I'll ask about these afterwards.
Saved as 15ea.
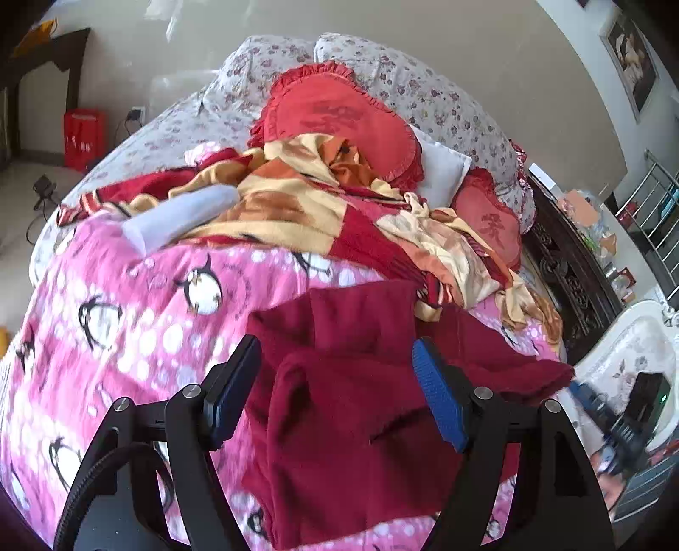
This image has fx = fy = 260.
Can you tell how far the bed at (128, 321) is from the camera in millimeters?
174 mm, roughly.
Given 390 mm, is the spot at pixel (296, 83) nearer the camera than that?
no
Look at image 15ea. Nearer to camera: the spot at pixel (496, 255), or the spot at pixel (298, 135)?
The spot at pixel (496, 255) sits closer.
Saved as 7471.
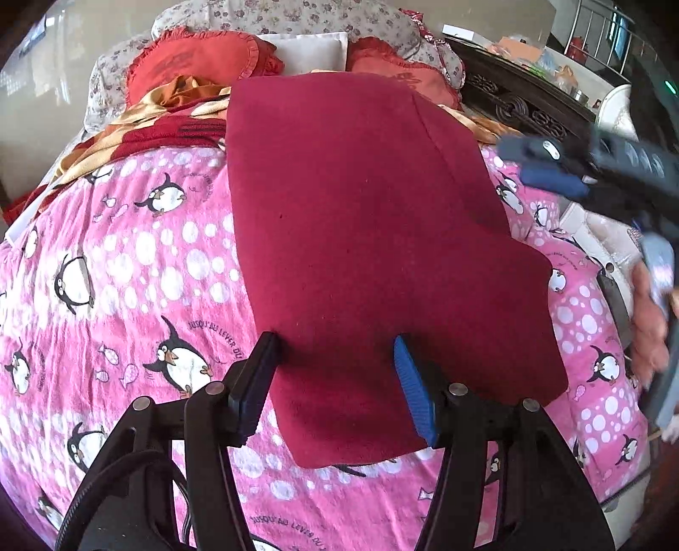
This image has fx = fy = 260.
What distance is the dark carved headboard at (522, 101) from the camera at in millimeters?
It's roughly 679 mm from the lens.
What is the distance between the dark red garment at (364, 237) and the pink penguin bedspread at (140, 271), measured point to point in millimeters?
The distance is about 159 mm.
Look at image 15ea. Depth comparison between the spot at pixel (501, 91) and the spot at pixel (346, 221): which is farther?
The spot at pixel (501, 91) is the farther one.
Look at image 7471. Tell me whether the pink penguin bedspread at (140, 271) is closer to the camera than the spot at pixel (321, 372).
no
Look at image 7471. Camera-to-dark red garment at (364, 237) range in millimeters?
About 126 mm from the camera.
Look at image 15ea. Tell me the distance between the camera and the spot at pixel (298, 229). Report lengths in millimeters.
The camera is 267 mm from the spot at pixel (298, 229).
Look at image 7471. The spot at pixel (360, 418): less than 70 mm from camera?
no
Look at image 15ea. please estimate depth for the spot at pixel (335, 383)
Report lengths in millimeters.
176 mm, roughly.
